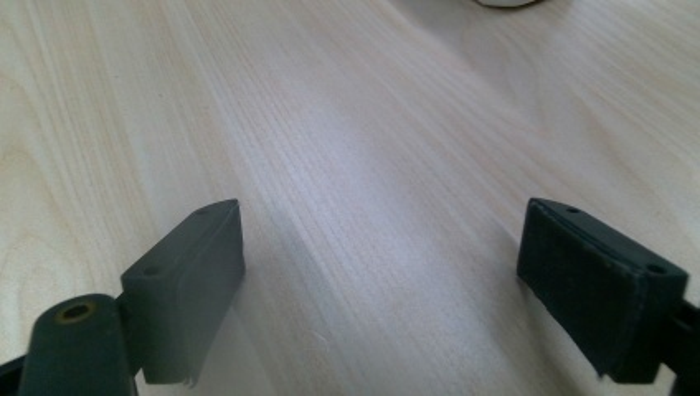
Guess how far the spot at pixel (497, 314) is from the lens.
about 98 mm
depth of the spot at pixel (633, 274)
about 59 mm
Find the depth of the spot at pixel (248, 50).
about 149 mm
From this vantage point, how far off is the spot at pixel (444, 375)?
about 91 mm
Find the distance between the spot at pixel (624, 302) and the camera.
about 60 mm
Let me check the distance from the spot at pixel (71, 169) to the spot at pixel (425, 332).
about 126 mm
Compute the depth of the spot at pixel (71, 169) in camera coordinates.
about 121 mm
